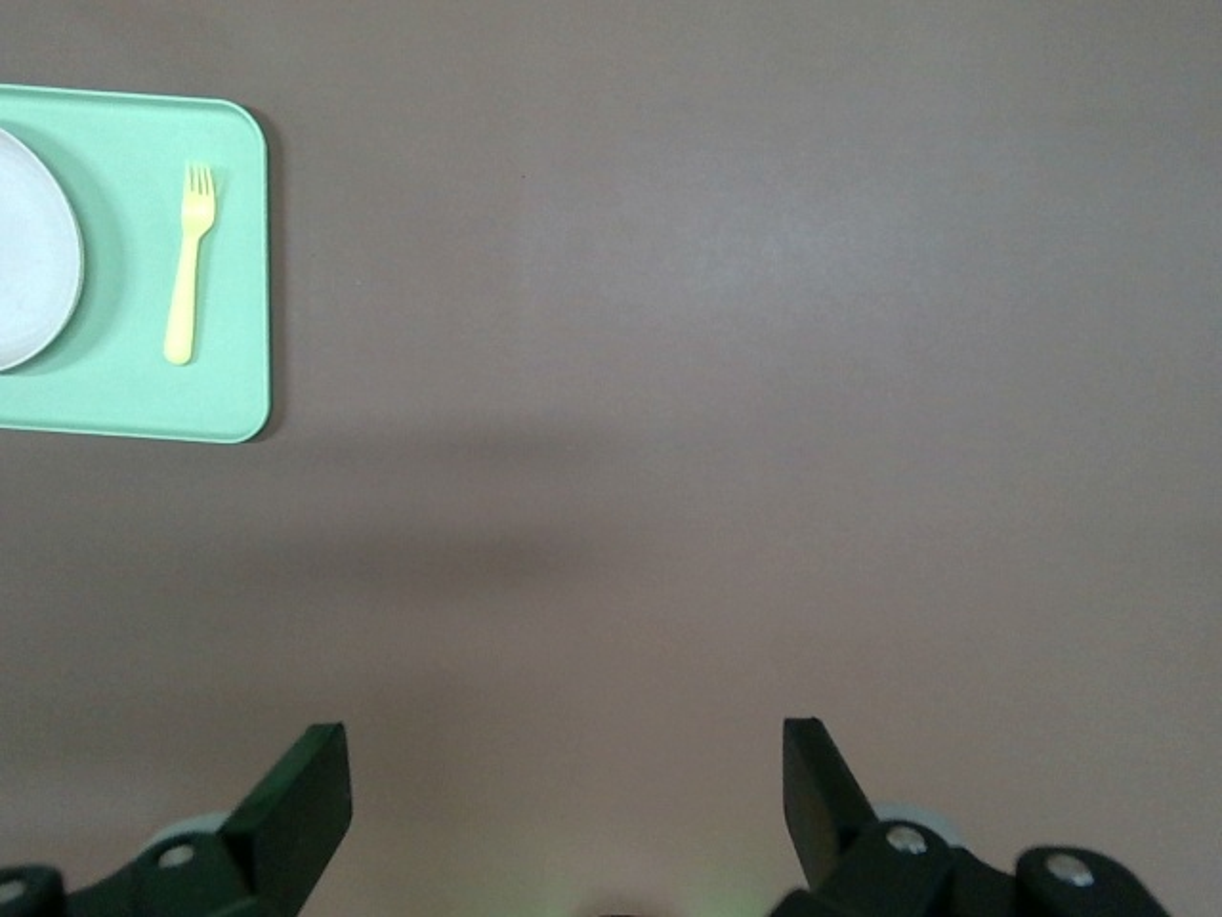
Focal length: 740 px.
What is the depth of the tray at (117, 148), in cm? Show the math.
Real span ≈ 26.7 cm
Edges: (135, 96), (135, 436)
Span in pixels = 436 - 96 = 340 px
Depth = focal length * real span / span in pixels = 740 * 26.7 / 340 = 58.1 cm
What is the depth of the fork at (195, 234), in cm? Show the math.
Real span ≈ 15.8 cm
Edges: (179, 364), (204, 165)
Span in pixels = sqrt((204 - 179)^2 + (364 - 165)^2) = 201 px
Depth = focal length * real span / span in pixels = 740 * 15.8 / 201 = 58.2 cm
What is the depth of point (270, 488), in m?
0.620
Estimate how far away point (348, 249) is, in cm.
58.5
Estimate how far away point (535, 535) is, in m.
0.622
